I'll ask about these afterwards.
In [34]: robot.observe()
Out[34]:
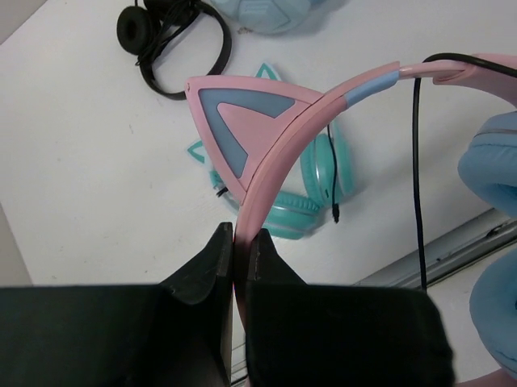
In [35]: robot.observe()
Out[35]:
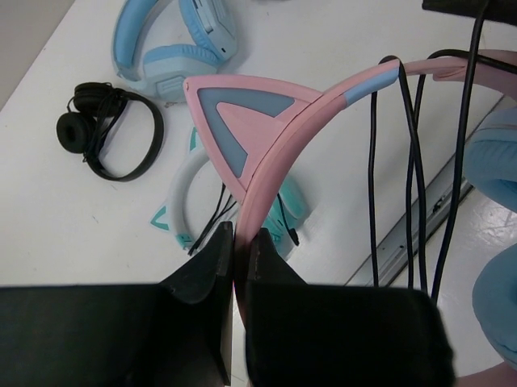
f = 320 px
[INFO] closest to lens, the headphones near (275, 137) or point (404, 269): the headphones near (275, 137)
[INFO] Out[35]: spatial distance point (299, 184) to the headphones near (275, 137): 0.34 metres
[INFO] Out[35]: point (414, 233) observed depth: 0.41 metres
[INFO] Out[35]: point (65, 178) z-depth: 0.56 metres
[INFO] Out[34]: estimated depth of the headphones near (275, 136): 0.12 metres
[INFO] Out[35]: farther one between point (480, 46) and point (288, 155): point (480, 46)
